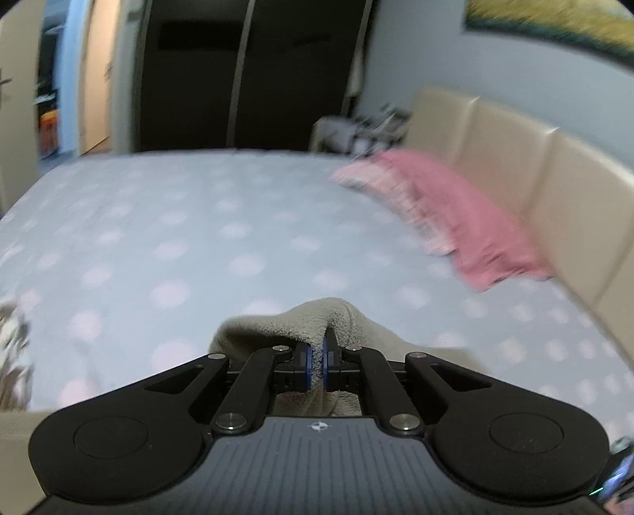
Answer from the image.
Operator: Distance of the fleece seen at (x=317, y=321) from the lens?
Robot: 5.6 inches
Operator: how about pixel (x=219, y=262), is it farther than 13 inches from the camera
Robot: yes
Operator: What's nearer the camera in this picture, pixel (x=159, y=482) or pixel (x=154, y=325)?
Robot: pixel (x=159, y=482)
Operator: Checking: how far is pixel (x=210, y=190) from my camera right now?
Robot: 34.7 inches
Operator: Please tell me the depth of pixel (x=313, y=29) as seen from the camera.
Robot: 65.6 inches
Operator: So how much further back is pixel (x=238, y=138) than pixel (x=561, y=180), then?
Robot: 48.3 inches
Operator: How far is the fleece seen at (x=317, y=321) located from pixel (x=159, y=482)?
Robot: 4.3 inches
